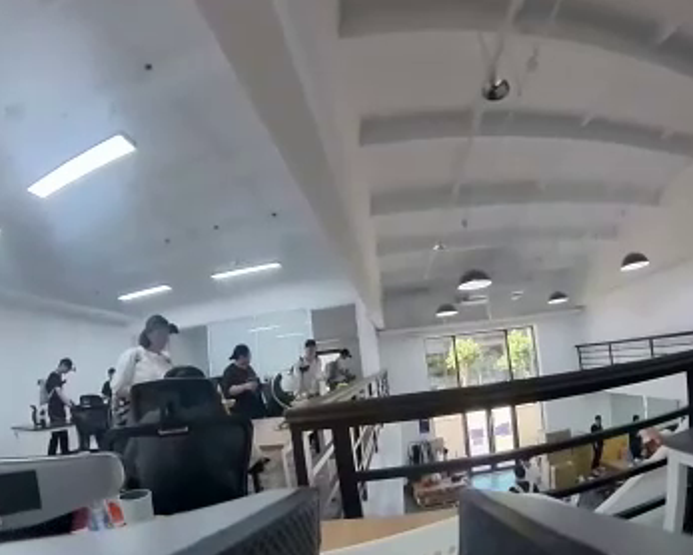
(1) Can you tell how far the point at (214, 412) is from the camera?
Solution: 98.1 centimetres.
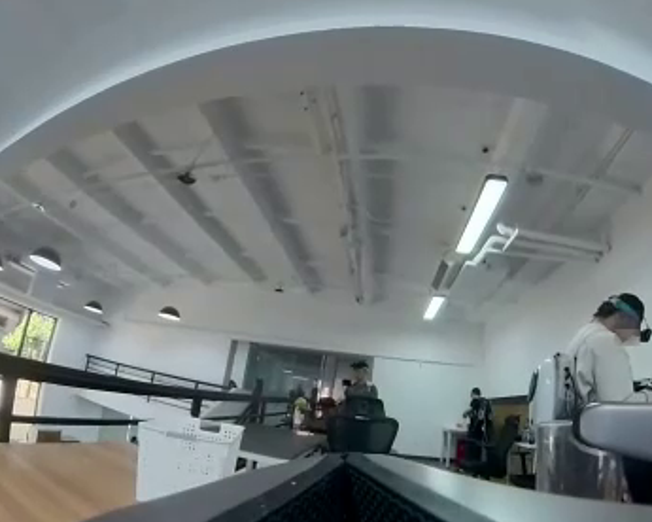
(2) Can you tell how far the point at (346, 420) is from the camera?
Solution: 169.1 centimetres.
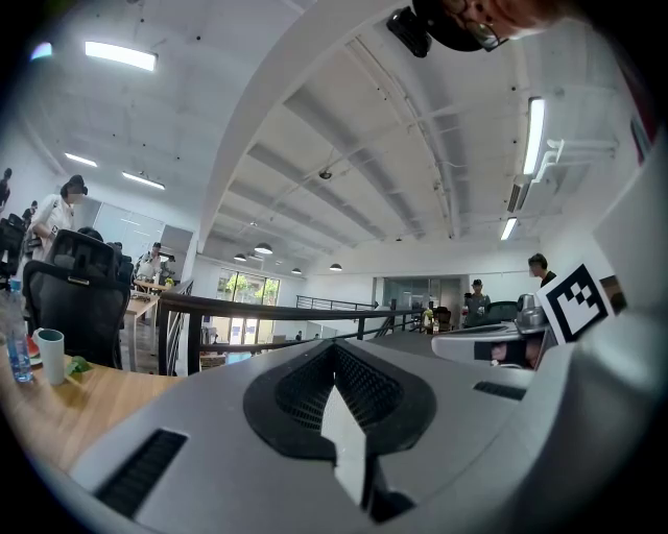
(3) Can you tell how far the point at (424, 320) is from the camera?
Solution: 271.2 centimetres.
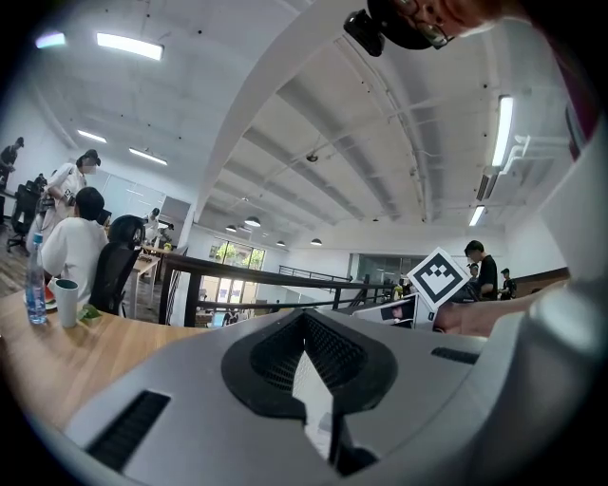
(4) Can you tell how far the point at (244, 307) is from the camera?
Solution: 86.5 centimetres.
